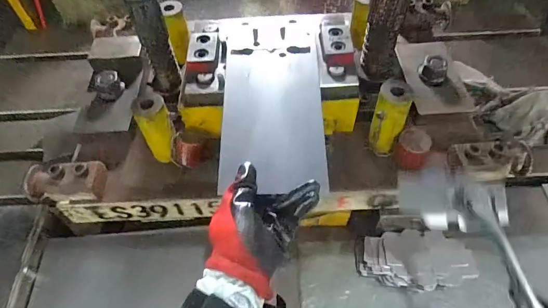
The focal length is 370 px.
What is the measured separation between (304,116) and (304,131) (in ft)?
0.065

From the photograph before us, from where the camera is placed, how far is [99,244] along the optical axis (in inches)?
18.96

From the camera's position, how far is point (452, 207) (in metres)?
0.392

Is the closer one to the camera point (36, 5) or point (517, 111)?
point (517, 111)

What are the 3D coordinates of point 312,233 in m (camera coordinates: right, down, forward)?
(0.060, 0.124, 0.583)

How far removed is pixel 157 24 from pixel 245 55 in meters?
0.118

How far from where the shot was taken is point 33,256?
456 mm

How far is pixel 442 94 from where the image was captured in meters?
0.535

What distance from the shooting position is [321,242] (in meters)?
0.575

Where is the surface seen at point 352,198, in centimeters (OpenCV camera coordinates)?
(10.3, 5.8, 49.1)

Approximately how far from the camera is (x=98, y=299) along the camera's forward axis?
1.570 feet

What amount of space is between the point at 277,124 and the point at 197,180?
0.144 meters

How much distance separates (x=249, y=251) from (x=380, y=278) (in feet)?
0.879

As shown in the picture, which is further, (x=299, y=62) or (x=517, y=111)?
(x=517, y=111)

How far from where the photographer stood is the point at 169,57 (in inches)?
20.02

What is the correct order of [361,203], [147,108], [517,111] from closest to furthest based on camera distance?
[147,108] < [361,203] < [517,111]

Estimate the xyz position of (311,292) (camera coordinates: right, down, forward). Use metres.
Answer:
(0.053, 0.197, 0.531)

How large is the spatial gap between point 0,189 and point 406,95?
72.2 centimetres

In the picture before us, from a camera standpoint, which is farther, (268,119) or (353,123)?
(353,123)

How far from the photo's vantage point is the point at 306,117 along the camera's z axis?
45.1cm

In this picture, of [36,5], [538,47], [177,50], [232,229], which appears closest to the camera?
[232,229]

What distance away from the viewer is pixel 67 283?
0.460 meters

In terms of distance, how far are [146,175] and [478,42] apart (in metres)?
0.807
